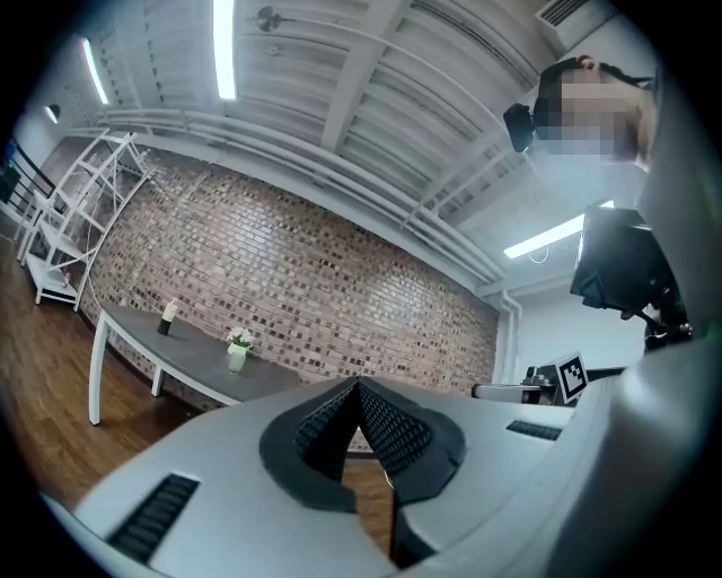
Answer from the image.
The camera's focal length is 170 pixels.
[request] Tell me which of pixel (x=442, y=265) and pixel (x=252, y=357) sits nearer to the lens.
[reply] pixel (x=252, y=357)
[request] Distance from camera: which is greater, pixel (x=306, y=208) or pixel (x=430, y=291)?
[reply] pixel (x=430, y=291)
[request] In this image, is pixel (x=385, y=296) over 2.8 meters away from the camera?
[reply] no
